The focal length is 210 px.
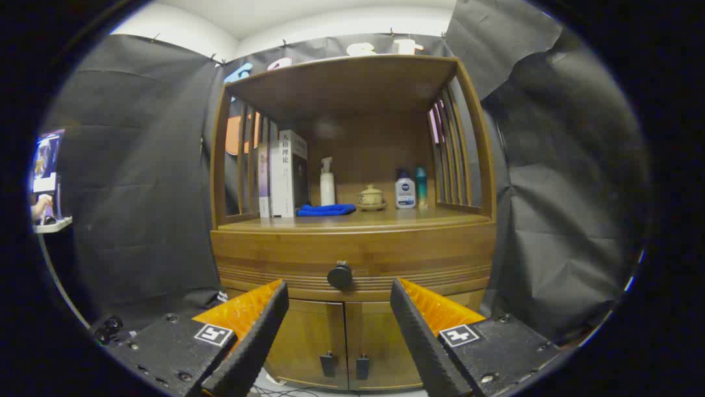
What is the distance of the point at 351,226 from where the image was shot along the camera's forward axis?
325 mm

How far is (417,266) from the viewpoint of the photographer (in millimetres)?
304

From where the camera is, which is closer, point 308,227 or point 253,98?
point 308,227

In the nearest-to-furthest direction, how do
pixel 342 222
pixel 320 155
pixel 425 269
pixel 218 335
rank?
pixel 218 335, pixel 425 269, pixel 342 222, pixel 320 155

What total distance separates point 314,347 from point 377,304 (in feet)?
0.608

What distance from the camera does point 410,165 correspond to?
67.1 centimetres

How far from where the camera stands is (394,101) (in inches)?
23.66

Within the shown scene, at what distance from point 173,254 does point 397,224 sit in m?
1.069

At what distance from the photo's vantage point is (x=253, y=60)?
107.5cm

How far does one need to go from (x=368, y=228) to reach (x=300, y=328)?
0.258 m

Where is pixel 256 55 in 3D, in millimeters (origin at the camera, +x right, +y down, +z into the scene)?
(-708, -1246, 1076)

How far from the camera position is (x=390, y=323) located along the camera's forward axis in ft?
0.974

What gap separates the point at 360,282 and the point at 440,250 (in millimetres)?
139

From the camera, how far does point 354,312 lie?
1.006 ft

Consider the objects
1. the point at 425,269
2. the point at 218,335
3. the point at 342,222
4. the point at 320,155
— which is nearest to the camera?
the point at 218,335

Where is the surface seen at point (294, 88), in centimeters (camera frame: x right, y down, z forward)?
(-15.3, -34.1, 47.2)

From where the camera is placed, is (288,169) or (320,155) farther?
(320,155)

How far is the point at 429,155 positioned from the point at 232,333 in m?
0.717

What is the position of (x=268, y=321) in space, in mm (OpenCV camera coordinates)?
(-46, 79, 91)

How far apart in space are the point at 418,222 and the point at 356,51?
4.757 ft

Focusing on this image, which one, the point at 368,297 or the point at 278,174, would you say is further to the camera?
the point at 278,174

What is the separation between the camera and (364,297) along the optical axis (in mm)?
307

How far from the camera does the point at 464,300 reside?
293 mm
